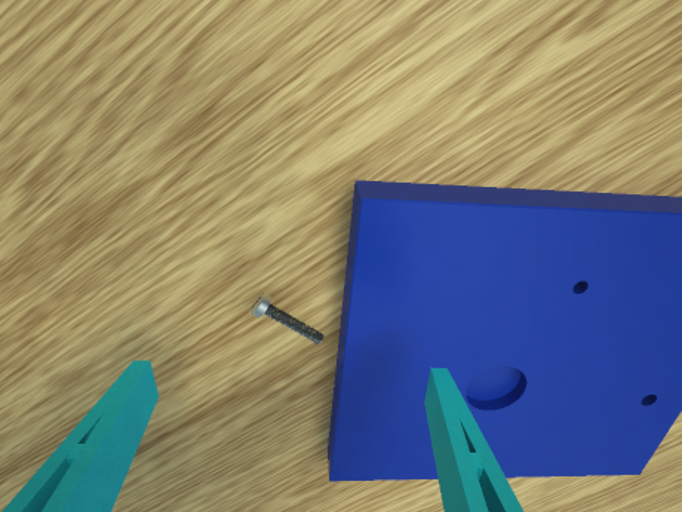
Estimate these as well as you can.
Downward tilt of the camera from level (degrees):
60°
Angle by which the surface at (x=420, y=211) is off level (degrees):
1°
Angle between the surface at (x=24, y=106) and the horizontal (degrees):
0°
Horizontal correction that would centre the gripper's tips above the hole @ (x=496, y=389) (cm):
7.4 centimetres
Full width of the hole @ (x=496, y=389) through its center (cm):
2.1 centimetres
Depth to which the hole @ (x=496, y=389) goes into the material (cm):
0.5 centimetres
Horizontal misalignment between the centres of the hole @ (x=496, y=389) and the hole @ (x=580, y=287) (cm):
4.4 centimetres
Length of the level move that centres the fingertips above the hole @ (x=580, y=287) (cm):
8.6 centimetres
